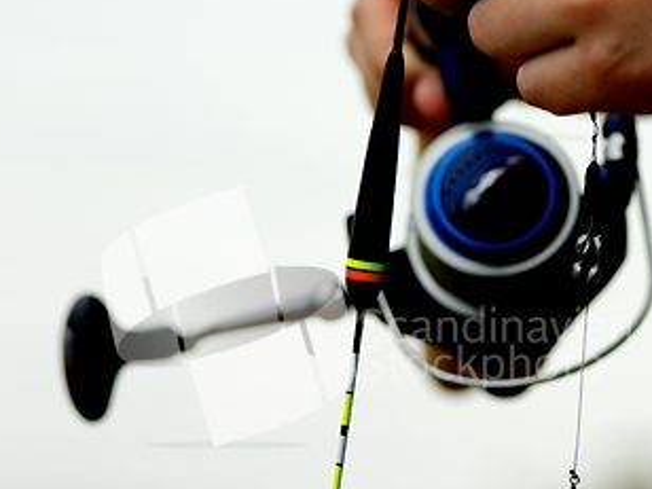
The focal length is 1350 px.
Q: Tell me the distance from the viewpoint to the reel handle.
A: 332 mm
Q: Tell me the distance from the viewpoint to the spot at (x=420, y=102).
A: 366 mm
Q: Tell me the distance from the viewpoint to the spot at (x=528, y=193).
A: 325 mm
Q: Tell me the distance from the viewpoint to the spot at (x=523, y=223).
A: 324 mm
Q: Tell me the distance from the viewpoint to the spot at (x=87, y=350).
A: 327 mm
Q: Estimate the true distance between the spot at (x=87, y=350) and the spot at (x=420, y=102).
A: 112 mm
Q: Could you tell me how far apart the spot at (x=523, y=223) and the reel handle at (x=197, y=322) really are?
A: 83 mm
